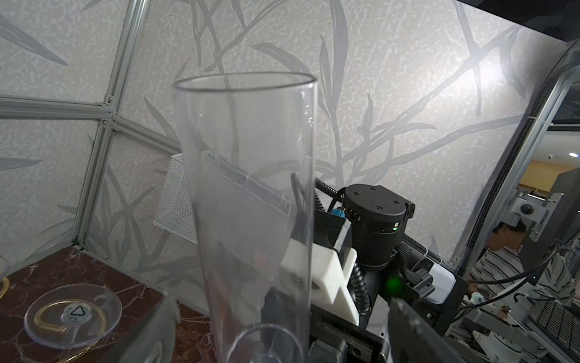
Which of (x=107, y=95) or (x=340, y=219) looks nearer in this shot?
(x=340, y=219)

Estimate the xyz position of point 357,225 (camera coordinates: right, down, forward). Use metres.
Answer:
(0.061, 0.036, 0.250)

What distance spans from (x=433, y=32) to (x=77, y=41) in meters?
0.843

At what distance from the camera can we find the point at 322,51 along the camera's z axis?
26.61 inches

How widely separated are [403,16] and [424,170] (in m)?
0.358

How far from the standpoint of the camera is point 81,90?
0.650 meters

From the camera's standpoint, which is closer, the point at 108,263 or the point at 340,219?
the point at 340,219

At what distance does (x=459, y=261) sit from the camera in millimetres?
724

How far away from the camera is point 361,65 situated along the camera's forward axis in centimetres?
67.3

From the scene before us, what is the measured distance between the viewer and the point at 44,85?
0.561 meters

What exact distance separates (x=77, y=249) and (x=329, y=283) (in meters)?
0.887

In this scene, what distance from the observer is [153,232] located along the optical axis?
0.822 meters

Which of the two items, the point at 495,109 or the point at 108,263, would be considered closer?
the point at 495,109

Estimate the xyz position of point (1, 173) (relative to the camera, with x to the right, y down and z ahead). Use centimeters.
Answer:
(-62.1, -1.7, 55.4)

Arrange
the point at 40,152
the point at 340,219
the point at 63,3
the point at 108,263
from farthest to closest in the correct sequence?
the point at 108,263 → the point at 40,152 → the point at 63,3 → the point at 340,219

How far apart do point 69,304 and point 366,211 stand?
0.283 metres

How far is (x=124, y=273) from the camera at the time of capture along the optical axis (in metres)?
0.766

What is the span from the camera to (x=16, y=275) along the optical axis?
62.4 cm

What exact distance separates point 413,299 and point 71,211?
91.4cm

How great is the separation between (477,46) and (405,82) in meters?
0.174

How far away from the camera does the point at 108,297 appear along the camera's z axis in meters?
0.274

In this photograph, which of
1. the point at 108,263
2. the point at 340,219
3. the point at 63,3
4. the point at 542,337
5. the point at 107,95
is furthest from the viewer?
the point at 108,263

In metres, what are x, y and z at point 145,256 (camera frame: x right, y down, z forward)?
(-0.451, 0.216, 0.840)
